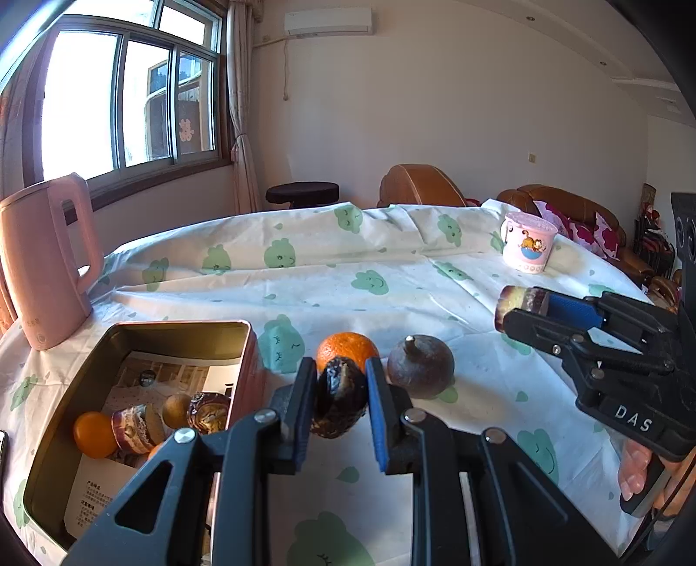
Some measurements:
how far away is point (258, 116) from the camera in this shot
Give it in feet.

6.6

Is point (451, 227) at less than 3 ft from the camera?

Yes

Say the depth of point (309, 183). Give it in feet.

7.1

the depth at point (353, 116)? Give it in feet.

6.6

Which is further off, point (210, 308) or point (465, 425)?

point (210, 308)

